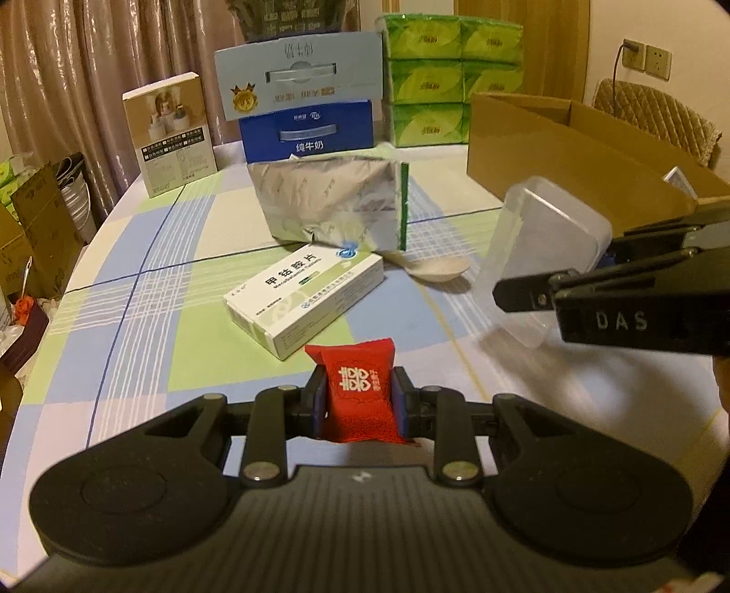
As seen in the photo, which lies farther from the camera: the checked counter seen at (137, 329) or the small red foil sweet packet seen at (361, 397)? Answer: the checked counter
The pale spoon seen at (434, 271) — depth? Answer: approx. 30.4 centimeters
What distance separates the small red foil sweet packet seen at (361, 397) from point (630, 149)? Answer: approx. 51.3 centimeters
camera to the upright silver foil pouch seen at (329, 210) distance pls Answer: approx. 28.4 centimeters
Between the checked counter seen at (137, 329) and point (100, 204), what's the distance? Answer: approx. 149.7 centimeters
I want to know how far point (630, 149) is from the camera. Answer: approx. 34.8 centimeters
